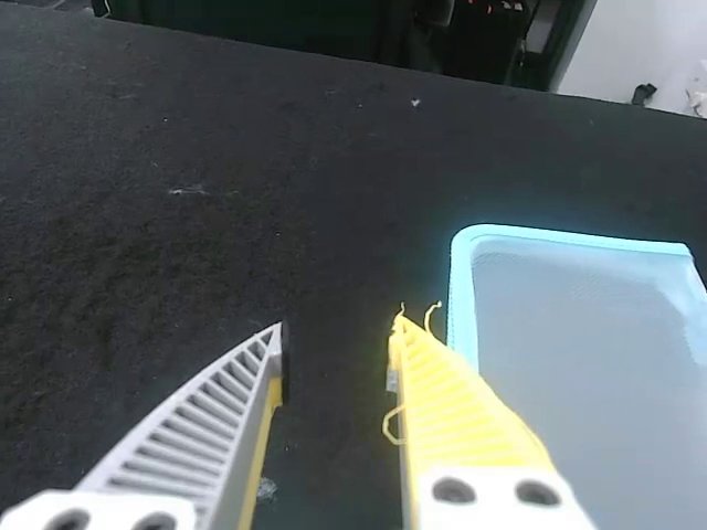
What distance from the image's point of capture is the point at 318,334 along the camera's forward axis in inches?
9.54

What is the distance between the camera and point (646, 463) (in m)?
0.19

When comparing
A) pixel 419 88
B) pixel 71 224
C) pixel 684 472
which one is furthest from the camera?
pixel 419 88

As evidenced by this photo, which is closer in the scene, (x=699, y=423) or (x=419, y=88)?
(x=699, y=423)

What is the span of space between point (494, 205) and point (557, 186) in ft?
0.17

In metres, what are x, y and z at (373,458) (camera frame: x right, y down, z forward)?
(0.013, 0.081, 0.204)

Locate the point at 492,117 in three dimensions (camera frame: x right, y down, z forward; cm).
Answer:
(11.4, -10.7, 38.2)

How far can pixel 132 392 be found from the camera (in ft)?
0.71

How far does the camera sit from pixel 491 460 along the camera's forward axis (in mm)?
81

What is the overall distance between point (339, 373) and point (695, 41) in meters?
1.55

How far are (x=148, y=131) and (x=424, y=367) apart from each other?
297 mm

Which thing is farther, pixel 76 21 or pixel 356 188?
pixel 76 21

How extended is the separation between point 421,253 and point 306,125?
14.1cm

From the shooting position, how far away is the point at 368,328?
0.805 feet

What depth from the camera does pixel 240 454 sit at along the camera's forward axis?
9.1 cm

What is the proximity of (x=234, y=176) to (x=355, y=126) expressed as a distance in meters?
0.10

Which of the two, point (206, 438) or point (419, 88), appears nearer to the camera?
point (206, 438)

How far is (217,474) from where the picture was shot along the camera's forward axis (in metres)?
0.08

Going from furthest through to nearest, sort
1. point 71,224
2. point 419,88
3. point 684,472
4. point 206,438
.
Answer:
point 419,88, point 71,224, point 684,472, point 206,438

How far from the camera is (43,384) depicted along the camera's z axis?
216 millimetres

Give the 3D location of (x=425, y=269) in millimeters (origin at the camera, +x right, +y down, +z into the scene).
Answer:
(46, 6, 273)

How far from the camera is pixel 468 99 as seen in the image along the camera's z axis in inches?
15.70

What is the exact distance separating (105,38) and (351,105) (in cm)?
22.6
